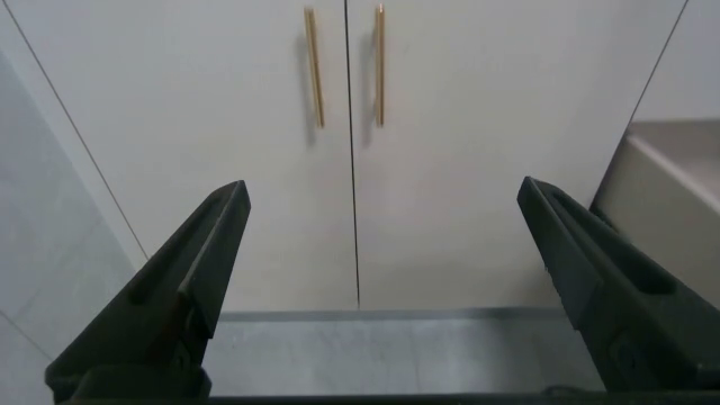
Prompt: For this image, determine the depth of the point at [480, 281]. Measure in inches. No need to be exact. Tell me briefly.
Response: It's roughly 30 inches from the lens.

Prompt: how far away is the point at [135, 158] from the camera in this shot
Measure in inches. No need to be exact. Tell me briefly.
Response: That's 21 inches.

Prompt: What distance separates the grey floor at [383, 336] from the camera (inches)? No need to be exact. Tell me briefly.
Response: That's 35 inches.

Prompt: Which is further off, the point at [64, 281] or the point at [570, 24]? Tell me briefly.
Response: Probably the point at [64, 281].

